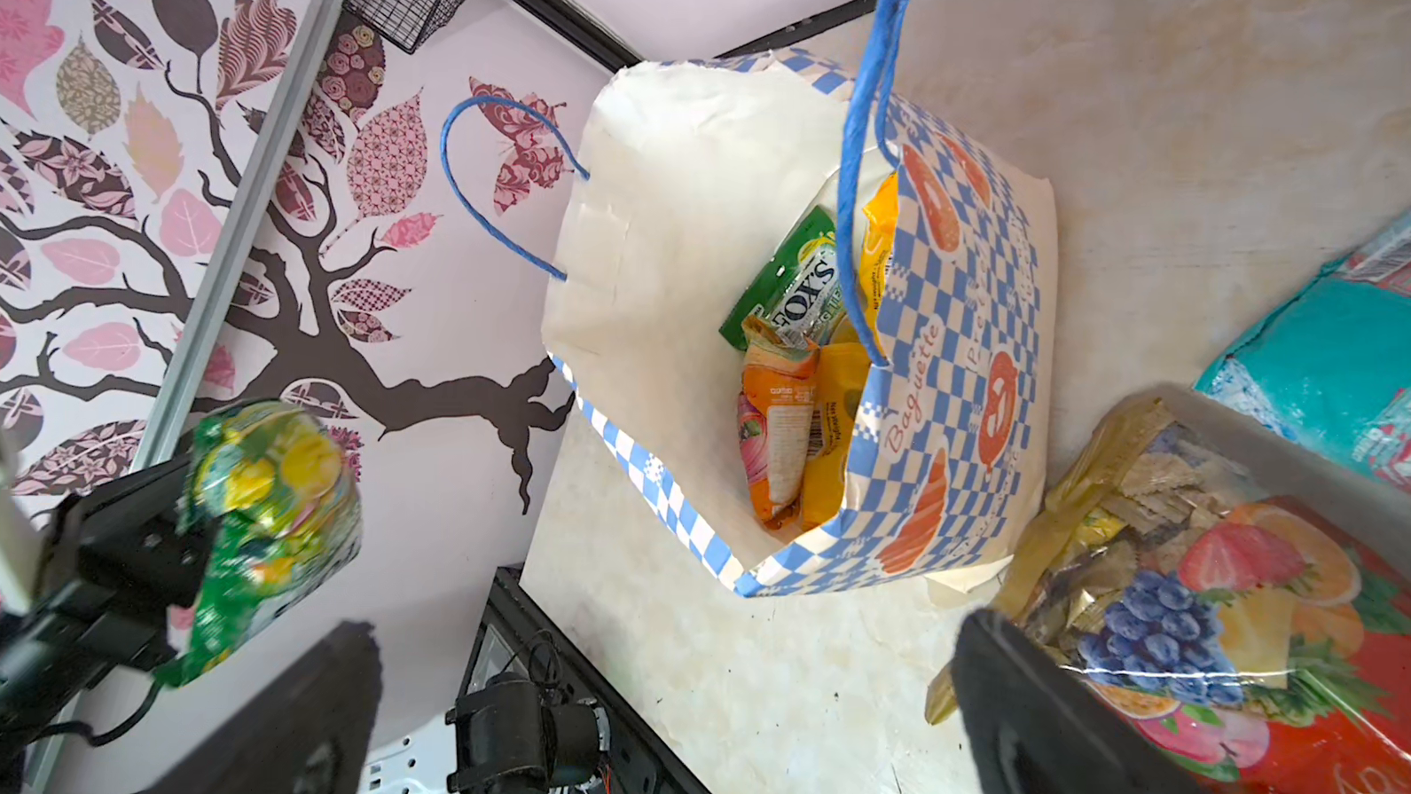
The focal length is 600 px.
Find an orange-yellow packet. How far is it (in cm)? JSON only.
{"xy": [774, 404], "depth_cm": 42.5}
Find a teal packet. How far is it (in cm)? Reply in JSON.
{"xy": [1319, 364], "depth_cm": 27.8}
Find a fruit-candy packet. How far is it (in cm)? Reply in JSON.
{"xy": [1248, 633], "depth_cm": 23.7}
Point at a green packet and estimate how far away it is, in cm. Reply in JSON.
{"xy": [792, 294], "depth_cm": 52.2}
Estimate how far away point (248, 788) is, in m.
0.068
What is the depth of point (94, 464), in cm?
59.5
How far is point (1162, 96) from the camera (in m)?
0.399
